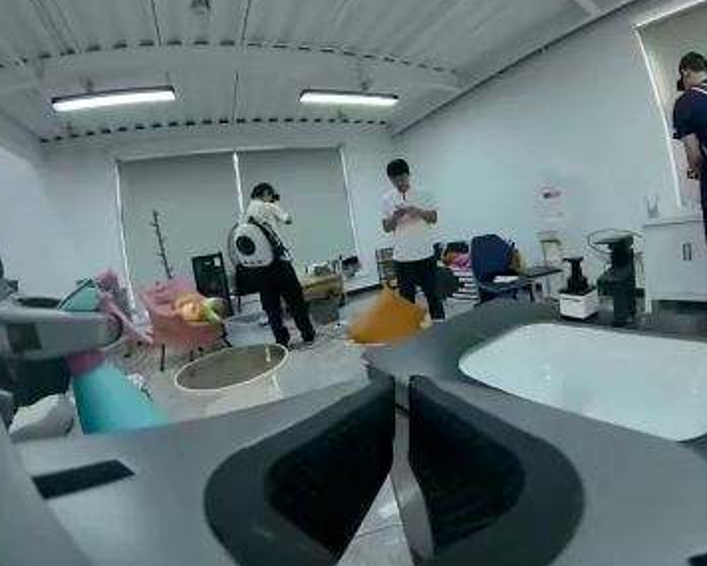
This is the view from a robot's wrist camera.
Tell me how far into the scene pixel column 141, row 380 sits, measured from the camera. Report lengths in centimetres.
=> It's about 147.6 cm away.
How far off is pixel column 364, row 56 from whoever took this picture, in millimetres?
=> About 2650 mm from the camera.
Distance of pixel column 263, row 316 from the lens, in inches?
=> The camera is 144.3 in from pixel column 263, row 316.
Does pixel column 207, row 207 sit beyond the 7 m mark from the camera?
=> no
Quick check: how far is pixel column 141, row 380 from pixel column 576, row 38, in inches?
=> Roughly 175.0 in in a straight line.
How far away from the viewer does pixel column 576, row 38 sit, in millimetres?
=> 1848 mm or so.
